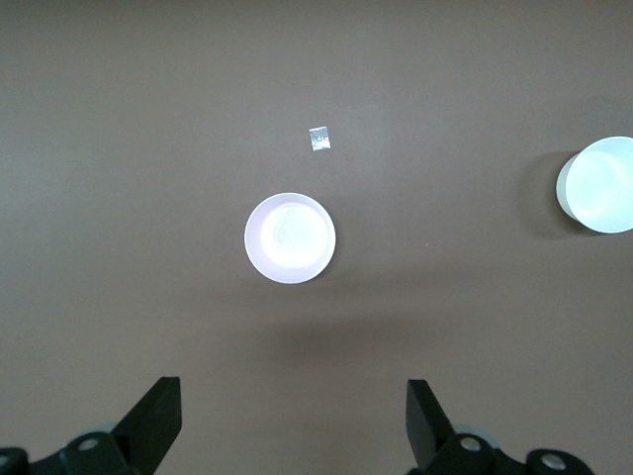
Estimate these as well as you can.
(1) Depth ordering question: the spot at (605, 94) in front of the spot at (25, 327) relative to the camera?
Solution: yes
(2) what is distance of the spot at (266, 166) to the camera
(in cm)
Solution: 53.8
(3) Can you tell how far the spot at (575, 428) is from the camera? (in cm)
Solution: 56.6
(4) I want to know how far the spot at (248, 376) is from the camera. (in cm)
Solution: 58.1
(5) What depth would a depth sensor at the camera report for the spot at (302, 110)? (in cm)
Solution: 52.4
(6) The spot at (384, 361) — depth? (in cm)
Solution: 56.7
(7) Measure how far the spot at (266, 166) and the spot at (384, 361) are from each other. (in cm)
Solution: 33.1
